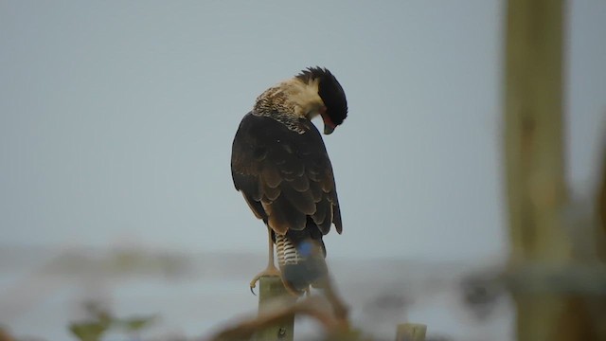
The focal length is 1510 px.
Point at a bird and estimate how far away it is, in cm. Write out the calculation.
Position in the image: (292, 174)
Opposite edges: (292, 78), (292, 292)
Apparent size = 292 - 78 = 214 px
Physical size ≈ 43.0 cm
Distance from the camera = focal length · physical size / apparent size = 1510 · 43.0 / 214 = 303.4 cm
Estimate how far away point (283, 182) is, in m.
2.962
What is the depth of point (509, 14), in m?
1.574
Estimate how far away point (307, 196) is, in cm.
290.9
